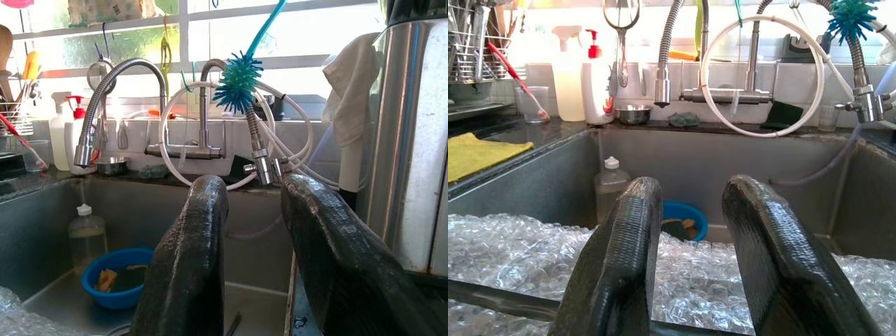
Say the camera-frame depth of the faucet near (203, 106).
58.6cm
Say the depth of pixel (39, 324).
22.3cm
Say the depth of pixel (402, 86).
24.4cm
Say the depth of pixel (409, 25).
23.6cm
